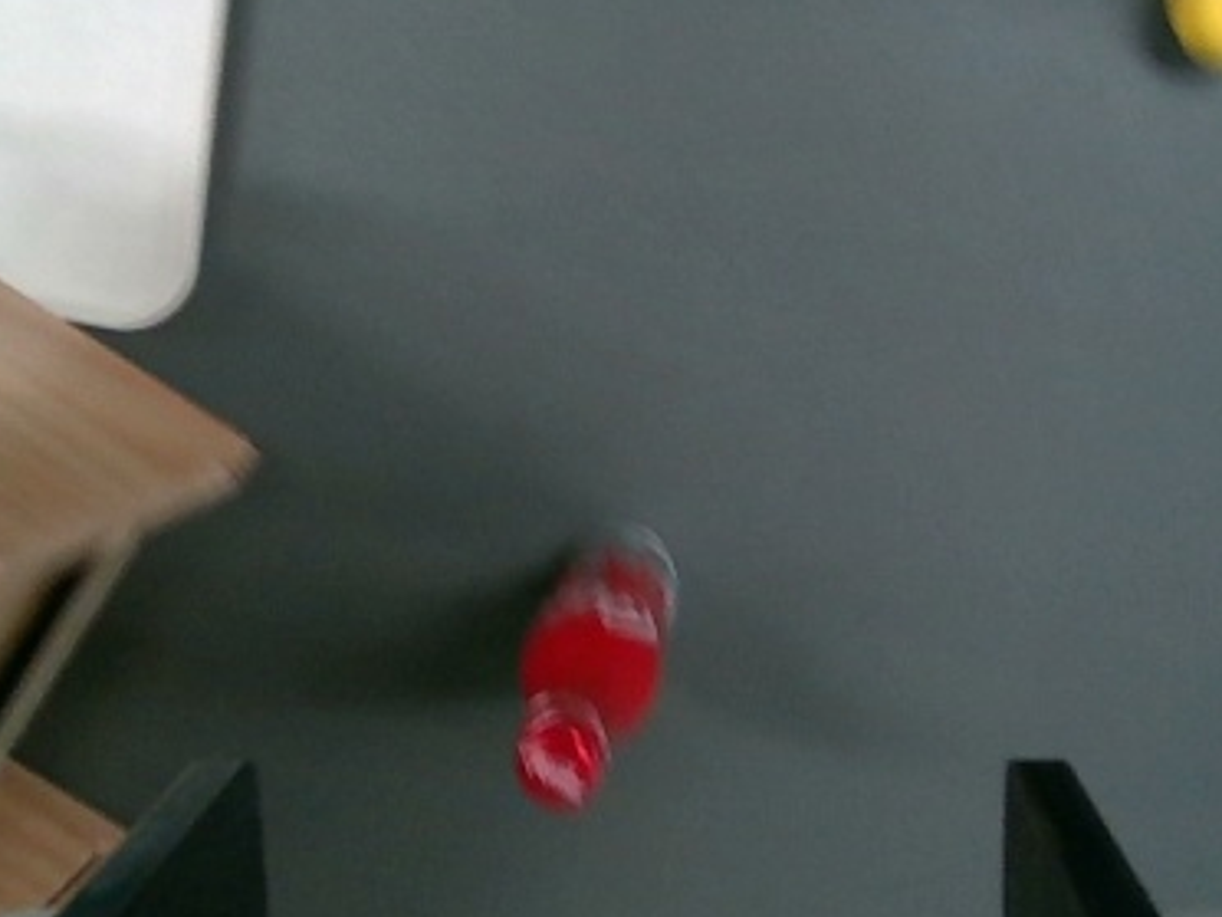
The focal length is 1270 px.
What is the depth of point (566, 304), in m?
0.578
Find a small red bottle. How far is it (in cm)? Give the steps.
Position in the image: (592, 655)
Edges: (522, 653), (657, 683)
Apparent size = √((657 - 522)² + (683 - 653)²) = 138 px
Real size ≈ 5.2 cm
Depth = focal length × real size / apparent size = 1270 × 5.2 / 138 = 47.9 cm
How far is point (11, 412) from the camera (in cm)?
27.1
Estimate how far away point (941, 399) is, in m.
0.576
